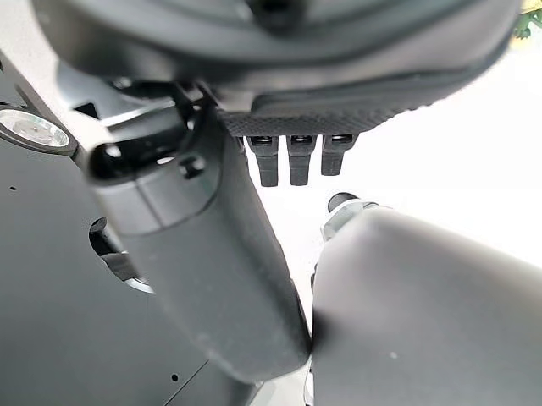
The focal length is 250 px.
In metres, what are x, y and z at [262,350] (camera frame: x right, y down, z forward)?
(-0.002, 0.049, 0.089)

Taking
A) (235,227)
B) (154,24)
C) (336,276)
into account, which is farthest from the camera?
(336,276)

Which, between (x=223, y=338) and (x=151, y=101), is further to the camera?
(x=223, y=338)

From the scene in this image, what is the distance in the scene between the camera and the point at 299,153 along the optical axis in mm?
128

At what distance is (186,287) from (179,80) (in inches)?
1.99

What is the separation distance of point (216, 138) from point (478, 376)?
0.297ft

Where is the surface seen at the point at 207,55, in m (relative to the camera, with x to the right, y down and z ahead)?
(-0.012, -0.029, 0.048)

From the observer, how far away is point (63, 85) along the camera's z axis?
2.09 inches

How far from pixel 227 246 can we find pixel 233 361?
0.046m

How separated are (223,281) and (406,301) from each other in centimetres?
6.6

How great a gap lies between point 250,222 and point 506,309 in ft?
0.259

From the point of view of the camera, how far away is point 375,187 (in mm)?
484

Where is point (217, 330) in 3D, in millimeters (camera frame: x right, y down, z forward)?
(-16, 37, 78)

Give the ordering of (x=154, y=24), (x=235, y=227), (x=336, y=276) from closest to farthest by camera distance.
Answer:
(x=154, y=24) < (x=235, y=227) < (x=336, y=276)

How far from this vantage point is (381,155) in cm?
47.5

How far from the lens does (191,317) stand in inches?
2.95

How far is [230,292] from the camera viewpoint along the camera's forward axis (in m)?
0.074

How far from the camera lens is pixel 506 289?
79 millimetres

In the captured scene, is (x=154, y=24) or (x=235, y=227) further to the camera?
(x=235, y=227)

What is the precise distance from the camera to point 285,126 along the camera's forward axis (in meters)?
0.083

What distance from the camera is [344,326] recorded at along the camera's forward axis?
9.8 cm

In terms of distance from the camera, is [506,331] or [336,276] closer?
[506,331]
